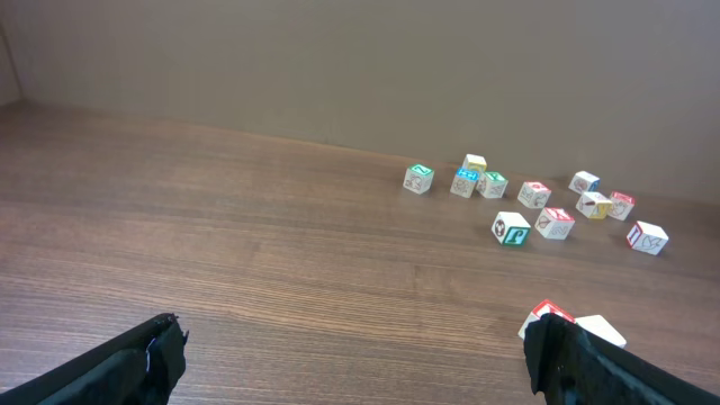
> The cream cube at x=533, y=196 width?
~3.9 cm
